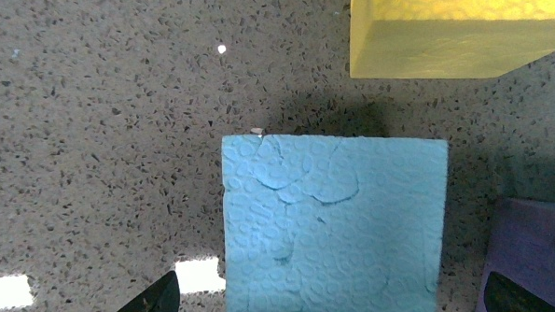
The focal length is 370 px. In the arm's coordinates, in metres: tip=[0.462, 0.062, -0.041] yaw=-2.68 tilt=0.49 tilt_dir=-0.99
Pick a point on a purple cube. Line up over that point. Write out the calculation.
Purple cube: at (541, 240)
Spot straight below the gripper: (323, 281)
Gap right in the image: about 0.066 m
Gap up in the image: about 0.011 m
Image right, in the arm's axes = (cos(yaw), sin(yaw)) = (cos(-2.68), sin(-2.68)) = (-0.895, -0.445)
Image up, in the arm's axes = (-sin(yaw), cos(yaw)) = (0.445, -0.895)
Move = gap right * image right + gap up * image up = 0.066 * (-0.895, -0.445) + 0.011 * (0.445, -0.895) = (-0.054, -0.039) m
New position = tip + move = (0.462, 0.062) + (-0.054, -0.039) = (0.408, 0.023) m
Distance to move = sqrt((-0.054)^2 + (-0.039)^2) = 0.067 m
Lined up before the move (within 0.02 m)? 0.067 >= 0.02, so no
